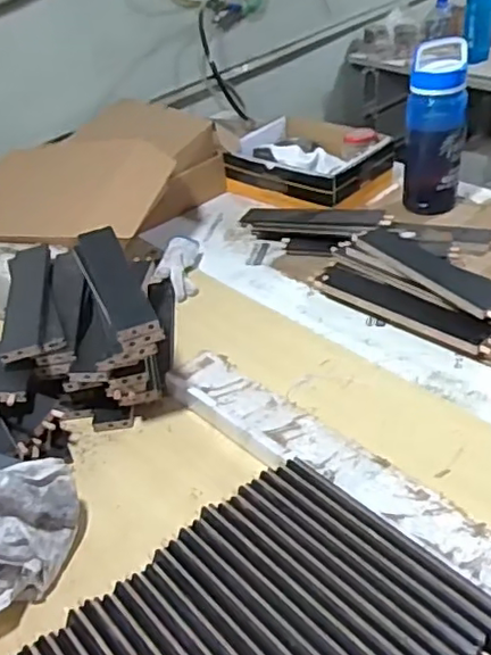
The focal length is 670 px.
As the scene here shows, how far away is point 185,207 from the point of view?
146.3cm

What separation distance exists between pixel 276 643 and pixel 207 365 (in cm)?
43.4

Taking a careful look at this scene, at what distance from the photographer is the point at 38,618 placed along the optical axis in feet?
2.265

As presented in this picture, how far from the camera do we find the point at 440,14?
214.0 cm

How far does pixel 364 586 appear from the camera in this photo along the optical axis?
63.4cm

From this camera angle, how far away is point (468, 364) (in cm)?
97.8

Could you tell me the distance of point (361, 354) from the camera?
1011 millimetres

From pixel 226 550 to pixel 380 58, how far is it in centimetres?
185.5

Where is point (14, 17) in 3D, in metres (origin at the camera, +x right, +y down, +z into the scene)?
(-0.564, -0.737, 1.704)

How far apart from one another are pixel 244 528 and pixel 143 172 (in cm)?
86.3

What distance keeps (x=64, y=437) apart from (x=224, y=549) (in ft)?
1.054

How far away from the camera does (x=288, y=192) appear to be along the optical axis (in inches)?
56.60

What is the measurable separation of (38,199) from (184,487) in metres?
0.797

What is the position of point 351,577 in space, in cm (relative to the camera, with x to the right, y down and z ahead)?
(10.4, 24.9, 64.3)

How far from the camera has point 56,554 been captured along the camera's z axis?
2.353ft

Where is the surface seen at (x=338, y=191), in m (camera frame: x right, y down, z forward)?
(0.175, -0.251, 1.338)

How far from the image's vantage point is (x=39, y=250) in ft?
3.500
